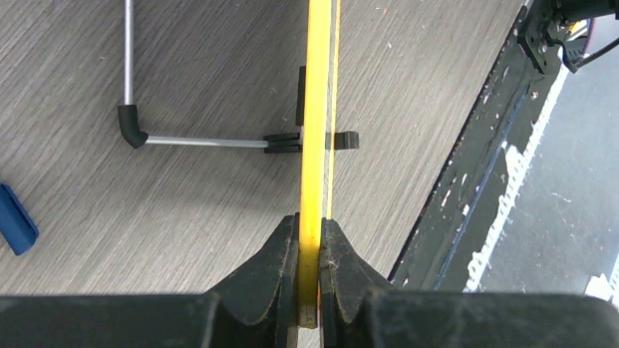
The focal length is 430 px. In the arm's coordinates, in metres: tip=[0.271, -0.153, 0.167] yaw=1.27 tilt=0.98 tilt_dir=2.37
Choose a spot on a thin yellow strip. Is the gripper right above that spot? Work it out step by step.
Thin yellow strip: at (318, 58)
Spot straight below the gripper: (173, 194)
Offset right in the picture ≈ -0.018 m, ignoring height (the point only appears right of the landing spot because of the viewpoint)
Offset up in the picture ≈ 0.049 m
Picture right, in the arm's axes = (cos(yaw), sin(yaw)) = (cos(1.27), sin(1.27)) = (0.296, 0.955)
Picture up, in the arm's axes = (-sin(yaw), cos(yaw)) = (-0.955, 0.296)
Move = offset right × picture right + offset up × picture up = -0.018 × (0.296, 0.955) + 0.049 × (-0.955, 0.296) = (-0.052, -0.003) m
New position = tip + move = (0.271, -0.153) + (-0.052, -0.003) = (0.219, -0.156) m
Length of the move = √((-0.052)² + (-0.003)²) = 0.052 m
Lined up (within 0.02 m)? 0.052 ≥ 0.02, so no
